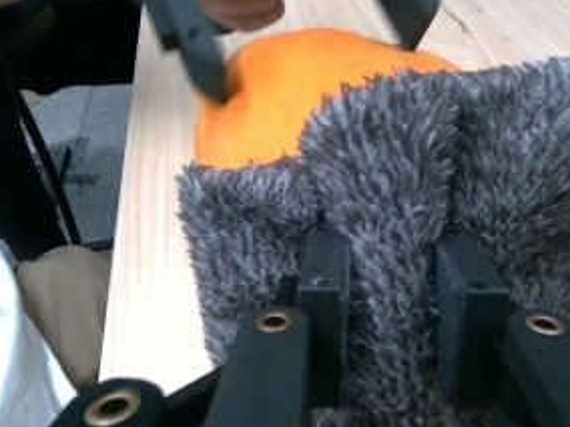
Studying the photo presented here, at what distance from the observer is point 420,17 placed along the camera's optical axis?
0.15 metres

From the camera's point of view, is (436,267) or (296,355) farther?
(436,267)

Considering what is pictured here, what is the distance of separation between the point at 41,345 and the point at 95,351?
0.03 metres

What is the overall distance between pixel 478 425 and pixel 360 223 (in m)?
0.05

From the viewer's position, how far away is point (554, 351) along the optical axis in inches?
2.31

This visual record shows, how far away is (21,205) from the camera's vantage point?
467 millimetres

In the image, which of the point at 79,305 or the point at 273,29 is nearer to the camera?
the point at 79,305

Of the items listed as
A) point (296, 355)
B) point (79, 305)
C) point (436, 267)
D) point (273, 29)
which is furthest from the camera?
point (273, 29)

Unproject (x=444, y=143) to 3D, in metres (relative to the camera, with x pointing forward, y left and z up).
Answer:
(0.078, -0.030, 0.013)

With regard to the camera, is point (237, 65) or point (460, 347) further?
point (237, 65)

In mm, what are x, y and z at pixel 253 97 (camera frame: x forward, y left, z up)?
(136, 9, 36)

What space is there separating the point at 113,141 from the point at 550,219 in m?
1.52

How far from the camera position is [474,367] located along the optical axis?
71mm

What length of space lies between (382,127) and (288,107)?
0.177 ft

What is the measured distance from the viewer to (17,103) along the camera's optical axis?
1.352ft

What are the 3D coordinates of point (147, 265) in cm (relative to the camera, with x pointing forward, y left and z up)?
(23.1, 6.9, -2.7)

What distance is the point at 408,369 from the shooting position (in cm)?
8.3

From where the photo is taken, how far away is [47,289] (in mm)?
323

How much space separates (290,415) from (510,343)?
0.120 ft

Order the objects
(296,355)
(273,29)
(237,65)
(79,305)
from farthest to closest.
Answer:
(273,29) → (79,305) → (237,65) → (296,355)

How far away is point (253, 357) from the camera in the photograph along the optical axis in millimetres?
61

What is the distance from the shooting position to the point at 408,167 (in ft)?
0.26

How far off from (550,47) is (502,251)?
0.29 m
